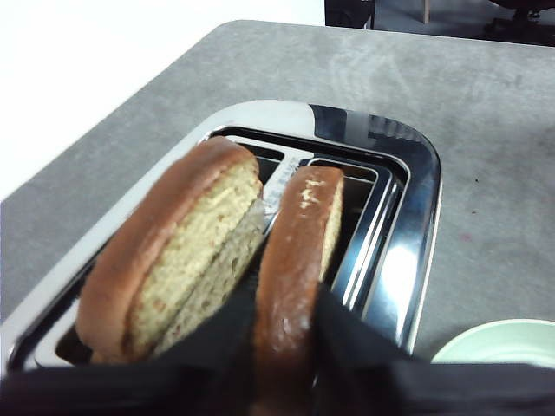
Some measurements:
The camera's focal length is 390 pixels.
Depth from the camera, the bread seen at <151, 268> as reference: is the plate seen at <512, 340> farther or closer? farther
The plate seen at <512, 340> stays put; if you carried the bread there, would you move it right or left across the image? right
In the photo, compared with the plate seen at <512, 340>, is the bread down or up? up
